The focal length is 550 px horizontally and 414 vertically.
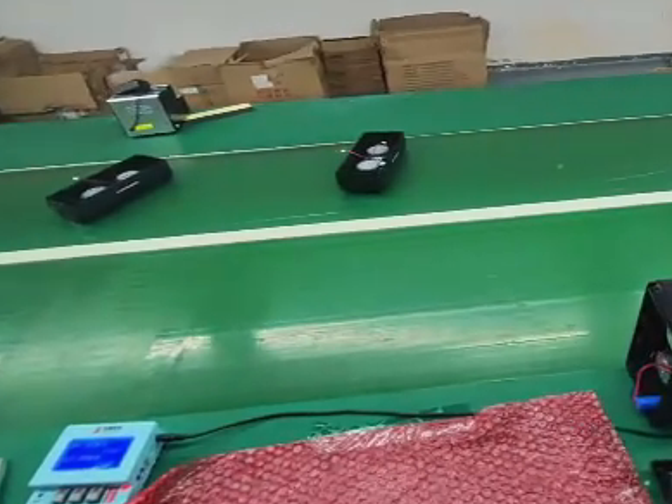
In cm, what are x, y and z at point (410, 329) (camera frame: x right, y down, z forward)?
(11.5, 14.7, 84.8)

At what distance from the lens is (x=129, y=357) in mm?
930

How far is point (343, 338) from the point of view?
0.851 metres

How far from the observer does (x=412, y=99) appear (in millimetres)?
1689

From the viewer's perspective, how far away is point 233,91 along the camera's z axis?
3.459 metres

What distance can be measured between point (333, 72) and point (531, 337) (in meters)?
3.171

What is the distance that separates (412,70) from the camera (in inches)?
119.20

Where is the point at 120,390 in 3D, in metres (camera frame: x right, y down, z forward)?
(-0.274, 0.233, 0.886)

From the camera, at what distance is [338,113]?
5.310 feet

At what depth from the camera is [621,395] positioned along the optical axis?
0.667 meters

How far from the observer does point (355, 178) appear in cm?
113.0

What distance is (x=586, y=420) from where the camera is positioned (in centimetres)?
65.1

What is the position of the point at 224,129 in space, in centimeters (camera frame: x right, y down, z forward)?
(-31.7, -47.7, 163.9)
